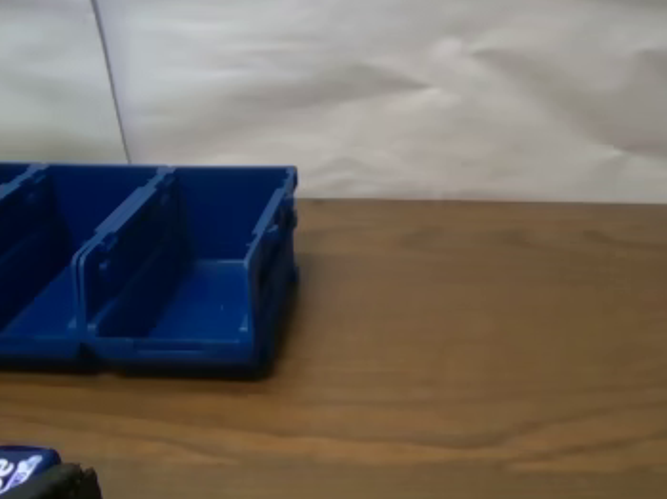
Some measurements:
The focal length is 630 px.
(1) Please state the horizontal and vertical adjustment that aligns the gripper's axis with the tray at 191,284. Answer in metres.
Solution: 0.162 m left and 0.153 m down.
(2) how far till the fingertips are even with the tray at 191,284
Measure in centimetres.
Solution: About 33.8 cm.
